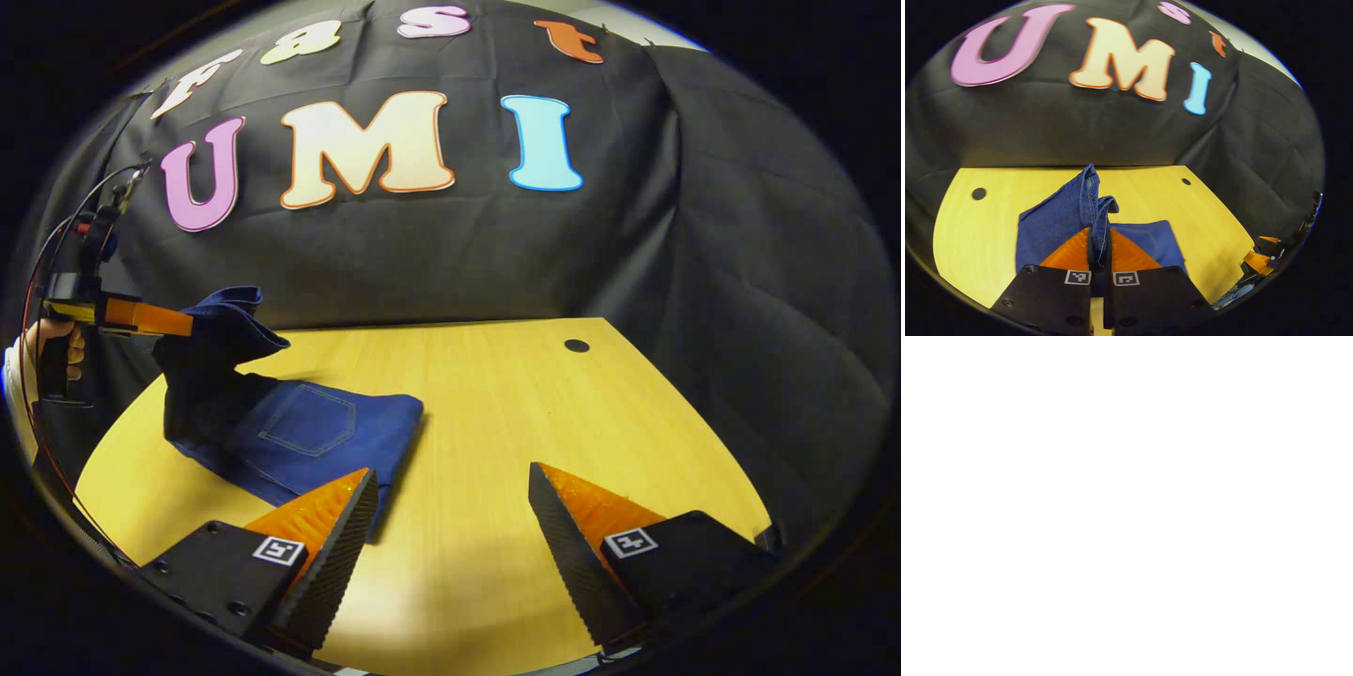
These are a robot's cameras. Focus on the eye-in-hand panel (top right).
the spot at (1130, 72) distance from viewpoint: 341 millimeters
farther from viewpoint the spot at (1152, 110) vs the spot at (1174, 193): the spot at (1174, 193)
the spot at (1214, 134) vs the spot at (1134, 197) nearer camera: the spot at (1134, 197)
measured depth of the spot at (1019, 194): 337 millimeters
